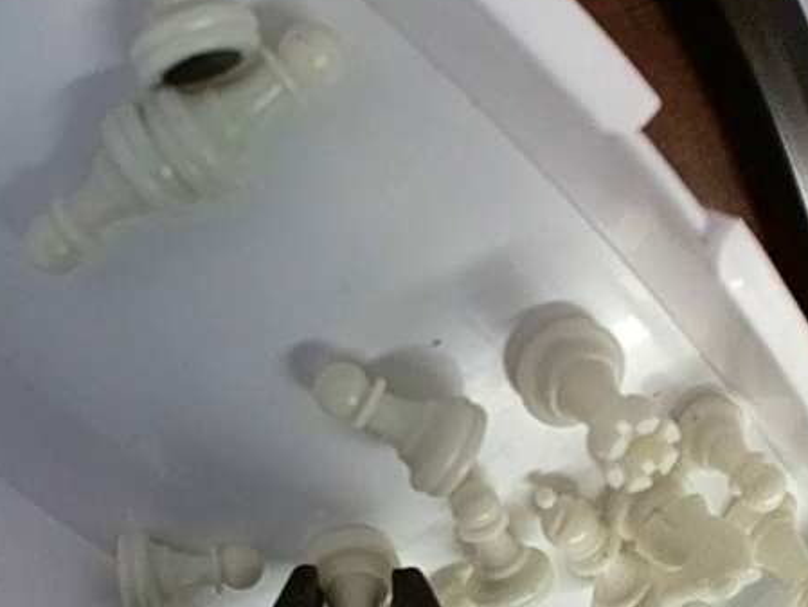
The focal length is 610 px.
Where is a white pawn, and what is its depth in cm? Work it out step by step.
Position in the image: (438, 433)
Endpoints: (317, 403), (476, 456)
Size in pixels = sqrt((476 - 317)**2 + (456 - 403)**2) = 168 px
Physical size ~ 2.4 cm
Distance = focal length * physical size / size in pixels = 610 * 2.4 / 168 = 8.7 cm
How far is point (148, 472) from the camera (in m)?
0.093
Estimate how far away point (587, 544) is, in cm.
9.7
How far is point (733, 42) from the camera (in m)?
0.070
